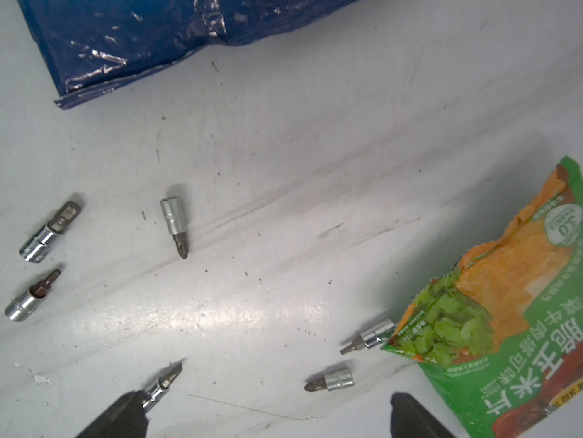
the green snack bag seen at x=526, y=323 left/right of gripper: right
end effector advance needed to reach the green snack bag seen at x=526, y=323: 62 mm
